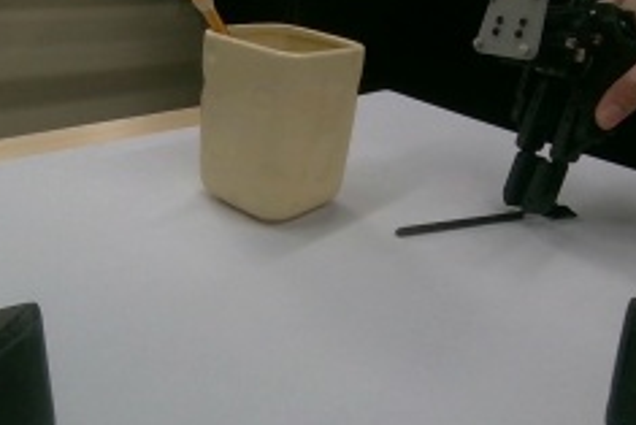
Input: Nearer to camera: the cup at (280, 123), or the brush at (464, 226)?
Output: The cup.
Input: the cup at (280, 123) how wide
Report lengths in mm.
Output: Approx. 96 mm.
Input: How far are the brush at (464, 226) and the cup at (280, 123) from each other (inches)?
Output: Approx. 6.2 in.
